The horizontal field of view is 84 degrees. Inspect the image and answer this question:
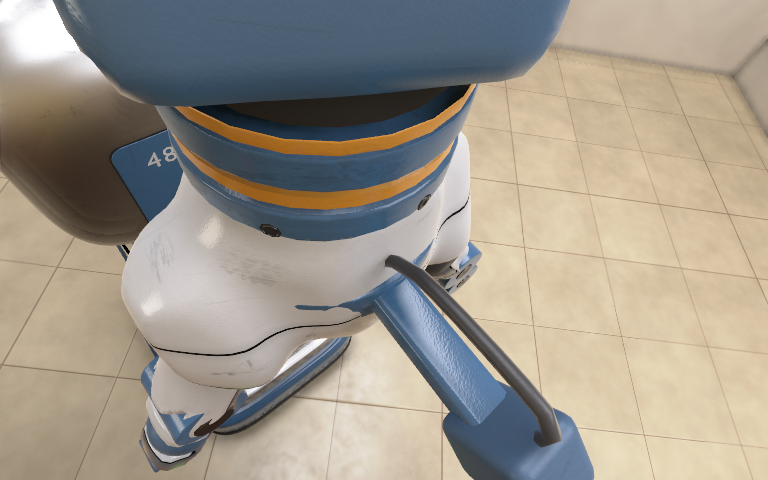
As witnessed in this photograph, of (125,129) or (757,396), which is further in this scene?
(757,396)

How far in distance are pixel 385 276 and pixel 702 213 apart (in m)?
2.10

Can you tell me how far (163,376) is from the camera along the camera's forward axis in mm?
131

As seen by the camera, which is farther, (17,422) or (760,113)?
(760,113)

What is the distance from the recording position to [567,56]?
222.9 cm

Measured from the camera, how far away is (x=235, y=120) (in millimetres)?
62

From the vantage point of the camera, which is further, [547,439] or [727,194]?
[727,194]

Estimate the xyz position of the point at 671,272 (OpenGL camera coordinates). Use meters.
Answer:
(1.059, -0.120, -1.561)

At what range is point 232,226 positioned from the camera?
8.5cm

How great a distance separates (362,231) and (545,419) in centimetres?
4.6

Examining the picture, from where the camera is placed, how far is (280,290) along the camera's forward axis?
3.63 inches

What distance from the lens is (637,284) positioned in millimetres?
1515

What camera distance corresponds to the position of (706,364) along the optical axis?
1380 mm

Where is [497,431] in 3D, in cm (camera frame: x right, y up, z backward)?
(2.3, -3.9, -8.6)

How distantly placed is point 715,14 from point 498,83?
43.60 inches

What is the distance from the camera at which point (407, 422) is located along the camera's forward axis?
3.866ft

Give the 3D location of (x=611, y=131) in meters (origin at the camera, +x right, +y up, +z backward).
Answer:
(1.045, 0.498, -1.947)

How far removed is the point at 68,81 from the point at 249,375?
362 mm

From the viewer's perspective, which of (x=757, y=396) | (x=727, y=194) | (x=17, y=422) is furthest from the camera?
(x=727, y=194)

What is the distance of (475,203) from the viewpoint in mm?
1625

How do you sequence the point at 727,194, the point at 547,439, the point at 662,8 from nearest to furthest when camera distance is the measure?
the point at 547,439, the point at 727,194, the point at 662,8

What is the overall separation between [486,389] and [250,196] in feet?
0.21

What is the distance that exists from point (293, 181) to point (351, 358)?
124.6 cm
